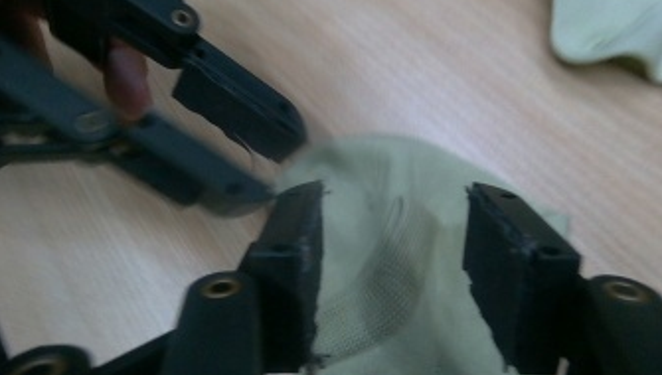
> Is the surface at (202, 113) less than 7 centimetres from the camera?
No
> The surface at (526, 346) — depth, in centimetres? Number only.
7.3
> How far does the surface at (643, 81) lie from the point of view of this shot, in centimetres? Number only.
16.8
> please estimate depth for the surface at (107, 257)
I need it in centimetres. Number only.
16.5
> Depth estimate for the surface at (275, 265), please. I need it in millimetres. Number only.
73
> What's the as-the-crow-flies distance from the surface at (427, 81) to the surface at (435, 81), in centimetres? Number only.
0.3
